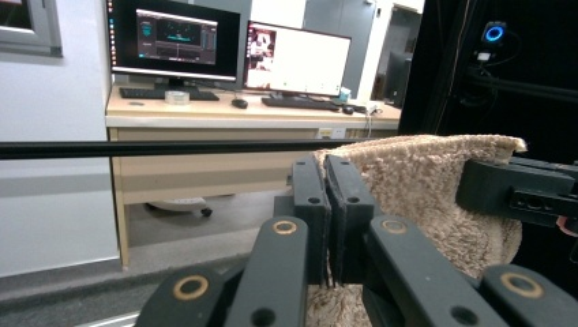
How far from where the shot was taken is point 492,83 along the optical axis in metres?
1.270

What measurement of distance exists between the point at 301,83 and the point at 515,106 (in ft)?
3.493

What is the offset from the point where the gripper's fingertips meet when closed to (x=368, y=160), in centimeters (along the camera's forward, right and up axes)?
(1.3, 2.4, 0.9)

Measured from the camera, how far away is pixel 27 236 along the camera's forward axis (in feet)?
3.632

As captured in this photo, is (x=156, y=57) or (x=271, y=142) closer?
(x=271, y=142)

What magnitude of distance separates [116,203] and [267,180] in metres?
0.696

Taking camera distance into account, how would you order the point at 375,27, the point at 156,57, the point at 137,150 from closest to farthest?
the point at 137,150, the point at 156,57, the point at 375,27

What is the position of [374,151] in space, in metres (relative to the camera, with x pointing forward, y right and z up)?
(0.127, 0.036, 0.005)

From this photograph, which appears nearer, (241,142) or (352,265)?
(352,265)

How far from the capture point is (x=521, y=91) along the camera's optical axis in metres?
1.188

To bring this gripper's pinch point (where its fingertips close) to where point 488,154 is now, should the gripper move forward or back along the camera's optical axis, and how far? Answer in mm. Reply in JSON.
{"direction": "forward", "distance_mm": 29}

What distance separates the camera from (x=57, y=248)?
1.174 meters

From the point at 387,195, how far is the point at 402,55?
246.3cm

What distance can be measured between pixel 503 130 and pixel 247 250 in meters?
1.363

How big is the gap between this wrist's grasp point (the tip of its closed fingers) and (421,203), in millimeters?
64

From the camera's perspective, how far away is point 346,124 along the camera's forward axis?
1.595m

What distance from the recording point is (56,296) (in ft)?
3.840

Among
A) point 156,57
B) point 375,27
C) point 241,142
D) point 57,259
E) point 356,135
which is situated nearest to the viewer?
point 241,142

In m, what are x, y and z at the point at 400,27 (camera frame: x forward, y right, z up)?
(3.498, 1.315, 1.617)

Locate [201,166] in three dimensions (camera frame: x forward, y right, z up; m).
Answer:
(1.364, -0.407, -0.014)

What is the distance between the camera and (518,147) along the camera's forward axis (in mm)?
135

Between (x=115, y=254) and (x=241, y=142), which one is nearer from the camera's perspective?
(x=241, y=142)

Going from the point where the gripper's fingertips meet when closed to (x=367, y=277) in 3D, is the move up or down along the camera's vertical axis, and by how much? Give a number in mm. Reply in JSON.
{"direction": "down", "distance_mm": 22}

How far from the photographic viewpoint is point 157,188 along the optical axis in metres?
1.310

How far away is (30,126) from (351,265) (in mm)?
1264

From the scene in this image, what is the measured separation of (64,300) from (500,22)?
2094 mm

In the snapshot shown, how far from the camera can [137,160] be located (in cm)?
122.4
